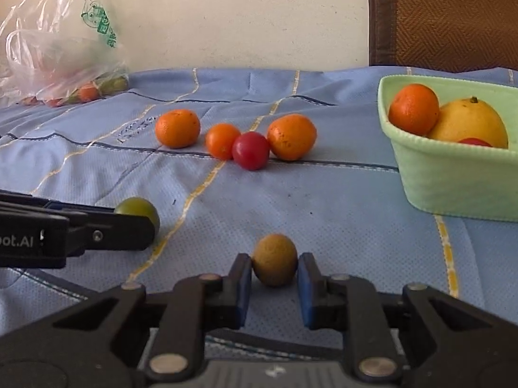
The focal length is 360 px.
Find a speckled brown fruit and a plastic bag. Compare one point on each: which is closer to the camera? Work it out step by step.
Speckled brown fruit: pixel (274, 258), depth ≈ 14.2 cm
Plastic bag: pixel (55, 50), depth ≈ 46.5 cm
Comparison: 14.2 < 46.5
Closer: speckled brown fruit
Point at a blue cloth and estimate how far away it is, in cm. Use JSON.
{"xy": [503, 275], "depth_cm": 15.0}
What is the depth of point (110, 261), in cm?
17.9
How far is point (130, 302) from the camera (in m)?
0.078
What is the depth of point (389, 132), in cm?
18.5
